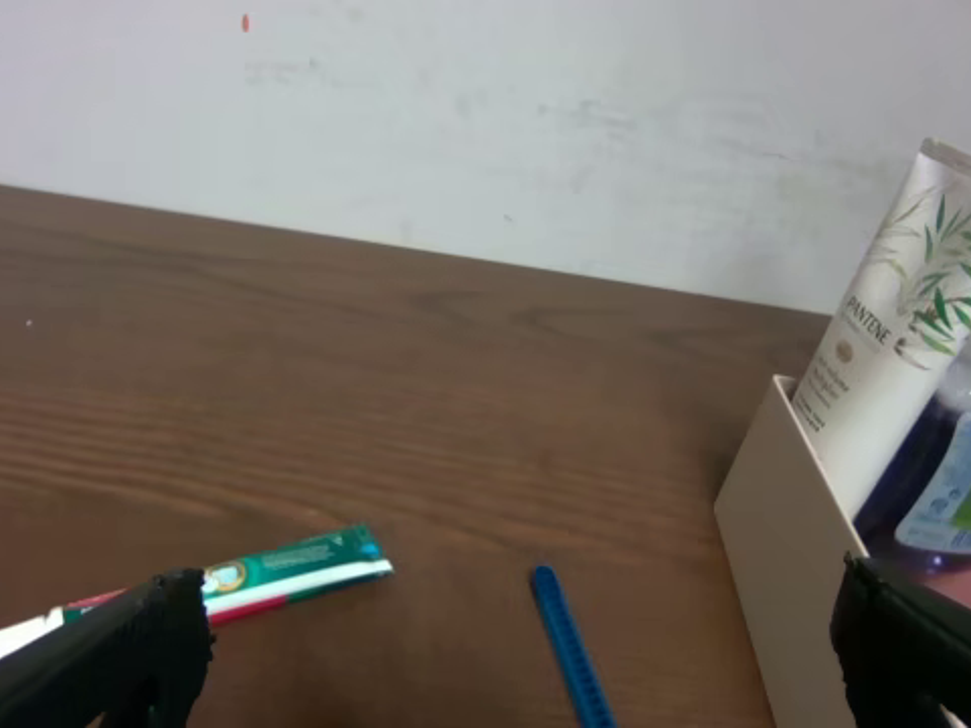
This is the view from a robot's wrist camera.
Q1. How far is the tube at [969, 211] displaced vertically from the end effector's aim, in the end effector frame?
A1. 0.019 meters up

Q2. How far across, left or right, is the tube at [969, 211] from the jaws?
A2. 0.166 meters right

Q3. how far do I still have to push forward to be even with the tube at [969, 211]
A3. about 0.164 meters

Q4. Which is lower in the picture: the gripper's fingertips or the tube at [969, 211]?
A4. the gripper's fingertips

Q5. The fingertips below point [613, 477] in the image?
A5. yes

